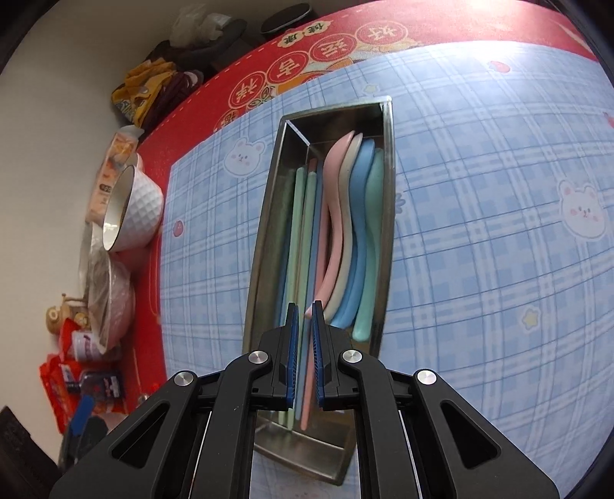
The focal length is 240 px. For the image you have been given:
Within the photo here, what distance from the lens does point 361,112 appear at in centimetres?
15.4

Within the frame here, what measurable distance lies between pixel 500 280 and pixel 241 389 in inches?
6.52

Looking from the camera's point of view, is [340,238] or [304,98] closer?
[340,238]

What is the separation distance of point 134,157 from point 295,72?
402 mm

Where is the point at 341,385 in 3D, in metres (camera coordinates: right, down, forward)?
(0.012, 0.042, 0.068)

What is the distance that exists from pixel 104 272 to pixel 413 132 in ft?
1.477

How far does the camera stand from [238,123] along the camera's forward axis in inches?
10.93

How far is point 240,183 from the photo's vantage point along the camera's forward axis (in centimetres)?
24.9

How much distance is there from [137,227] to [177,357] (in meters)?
0.195

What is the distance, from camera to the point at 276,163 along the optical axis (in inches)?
6.94

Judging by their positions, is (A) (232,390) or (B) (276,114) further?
(B) (276,114)

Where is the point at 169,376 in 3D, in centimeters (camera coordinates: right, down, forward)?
(-19.3, 17.6, 26.9)

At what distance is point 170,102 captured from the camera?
1.655 ft

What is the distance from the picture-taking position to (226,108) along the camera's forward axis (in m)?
0.306

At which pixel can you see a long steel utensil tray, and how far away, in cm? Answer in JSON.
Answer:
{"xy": [388, 215], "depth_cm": 12.8}

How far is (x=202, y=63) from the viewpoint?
0.583 metres

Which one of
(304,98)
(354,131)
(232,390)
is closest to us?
(232,390)

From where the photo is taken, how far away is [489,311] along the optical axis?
121mm
